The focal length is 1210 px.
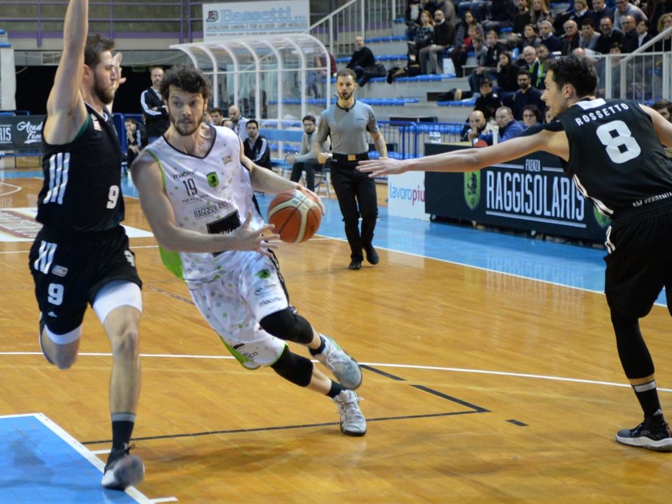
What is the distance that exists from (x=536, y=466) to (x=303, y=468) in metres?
1.10

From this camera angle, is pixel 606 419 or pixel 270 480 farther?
pixel 606 419

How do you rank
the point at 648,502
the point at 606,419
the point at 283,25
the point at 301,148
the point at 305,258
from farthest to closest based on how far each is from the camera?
1. the point at 283,25
2. the point at 301,148
3. the point at 305,258
4. the point at 606,419
5. the point at 648,502

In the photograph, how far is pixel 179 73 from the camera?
541 cm

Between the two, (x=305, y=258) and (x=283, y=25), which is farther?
(x=283, y=25)

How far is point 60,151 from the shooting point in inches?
206

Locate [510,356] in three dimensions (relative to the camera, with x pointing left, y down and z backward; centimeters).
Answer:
(-119, 72, -836)

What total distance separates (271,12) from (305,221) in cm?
2169

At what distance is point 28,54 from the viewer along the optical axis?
3067 cm

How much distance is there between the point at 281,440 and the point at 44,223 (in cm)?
168

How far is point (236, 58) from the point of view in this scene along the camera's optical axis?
25.5 metres

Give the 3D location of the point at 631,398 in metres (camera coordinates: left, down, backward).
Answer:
(-1.72, 0.85, -7.15)

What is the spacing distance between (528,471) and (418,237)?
32.2 feet

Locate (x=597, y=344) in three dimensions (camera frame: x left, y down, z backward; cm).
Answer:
(-186, 66, -873)

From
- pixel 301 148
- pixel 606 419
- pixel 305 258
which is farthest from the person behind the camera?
pixel 301 148

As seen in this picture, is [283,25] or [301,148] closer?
[301,148]

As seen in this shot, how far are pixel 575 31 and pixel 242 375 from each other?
40.4ft

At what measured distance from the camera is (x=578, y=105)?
19.4 ft

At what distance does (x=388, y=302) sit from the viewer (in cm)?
1059

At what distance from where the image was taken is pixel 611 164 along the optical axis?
19.0 ft

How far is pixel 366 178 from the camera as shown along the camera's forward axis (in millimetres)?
12173

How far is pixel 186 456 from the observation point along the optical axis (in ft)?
19.3

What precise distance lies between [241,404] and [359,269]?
18.7 feet
